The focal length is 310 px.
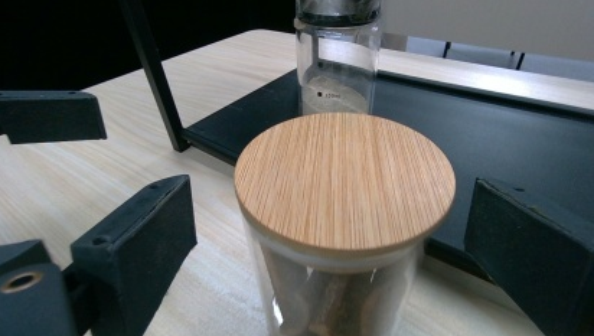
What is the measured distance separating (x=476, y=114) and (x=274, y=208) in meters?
0.25

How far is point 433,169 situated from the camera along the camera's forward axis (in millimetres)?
95

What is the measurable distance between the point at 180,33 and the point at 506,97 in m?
1.00

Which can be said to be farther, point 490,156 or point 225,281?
point 490,156

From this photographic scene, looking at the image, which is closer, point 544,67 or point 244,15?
point 244,15

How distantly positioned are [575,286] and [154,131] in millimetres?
303

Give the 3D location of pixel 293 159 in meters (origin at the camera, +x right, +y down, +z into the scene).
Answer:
(-0.001, -0.003, 0.102)

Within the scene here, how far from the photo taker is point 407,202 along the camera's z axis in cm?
8.4

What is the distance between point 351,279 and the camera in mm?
86

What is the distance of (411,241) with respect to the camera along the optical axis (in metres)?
0.08

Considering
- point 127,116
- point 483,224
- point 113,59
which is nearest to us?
point 483,224

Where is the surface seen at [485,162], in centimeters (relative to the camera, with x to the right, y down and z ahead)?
(13.2, -0.4, 21.8)

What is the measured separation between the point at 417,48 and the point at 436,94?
2147 mm

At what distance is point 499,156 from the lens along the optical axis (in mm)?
222

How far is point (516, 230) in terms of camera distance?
0.249 ft

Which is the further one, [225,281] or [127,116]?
[127,116]

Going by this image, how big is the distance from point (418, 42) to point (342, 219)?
2.50m

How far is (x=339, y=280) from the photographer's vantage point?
0.09m

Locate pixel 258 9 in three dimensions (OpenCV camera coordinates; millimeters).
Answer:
(-150, -623, 1225)

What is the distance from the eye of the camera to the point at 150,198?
0.08 meters

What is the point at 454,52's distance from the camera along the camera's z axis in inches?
86.20

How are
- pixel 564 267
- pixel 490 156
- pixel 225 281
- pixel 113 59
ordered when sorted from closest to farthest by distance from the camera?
pixel 564 267 < pixel 225 281 < pixel 490 156 < pixel 113 59

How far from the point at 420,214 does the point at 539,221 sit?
25 mm
